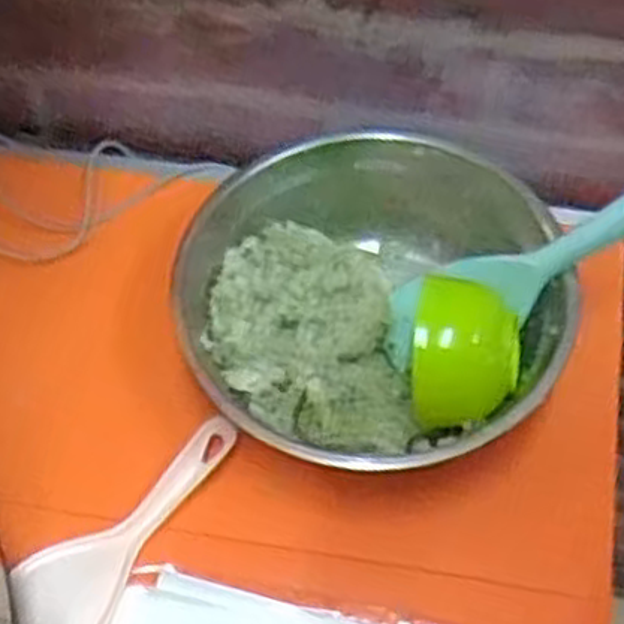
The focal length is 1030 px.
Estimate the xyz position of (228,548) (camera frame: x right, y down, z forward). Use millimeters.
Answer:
(-50, 141, 598)

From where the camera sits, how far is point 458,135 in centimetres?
72.6

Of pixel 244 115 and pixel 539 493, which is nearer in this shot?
pixel 539 493

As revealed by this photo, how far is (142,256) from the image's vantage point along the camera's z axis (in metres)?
0.725

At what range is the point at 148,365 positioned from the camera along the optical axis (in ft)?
2.366

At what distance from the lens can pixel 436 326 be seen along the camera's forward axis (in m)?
0.584

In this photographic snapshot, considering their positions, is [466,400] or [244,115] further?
[244,115]

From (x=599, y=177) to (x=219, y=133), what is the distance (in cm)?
27.1

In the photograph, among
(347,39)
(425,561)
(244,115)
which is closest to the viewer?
(425,561)

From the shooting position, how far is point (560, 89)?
2.231 feet

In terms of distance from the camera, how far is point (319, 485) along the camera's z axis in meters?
0.612

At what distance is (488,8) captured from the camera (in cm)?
63.9

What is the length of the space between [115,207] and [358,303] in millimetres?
195

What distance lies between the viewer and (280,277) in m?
0.651

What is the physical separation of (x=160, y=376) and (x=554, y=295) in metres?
0.274

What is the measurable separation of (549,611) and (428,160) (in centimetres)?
28.6

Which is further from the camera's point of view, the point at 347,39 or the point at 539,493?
the point at 347,39

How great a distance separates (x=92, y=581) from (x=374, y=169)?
312mm

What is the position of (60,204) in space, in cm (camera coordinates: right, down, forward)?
(-18.0, -7.6, 74.0)

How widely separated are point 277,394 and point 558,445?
0.173 m

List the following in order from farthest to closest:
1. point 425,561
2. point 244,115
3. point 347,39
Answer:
point 244,115 → point 347,39 → point 425,561

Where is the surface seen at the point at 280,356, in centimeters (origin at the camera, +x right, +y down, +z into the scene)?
(-1.9, 2.8, 61.6)

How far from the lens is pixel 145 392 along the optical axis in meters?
0.716
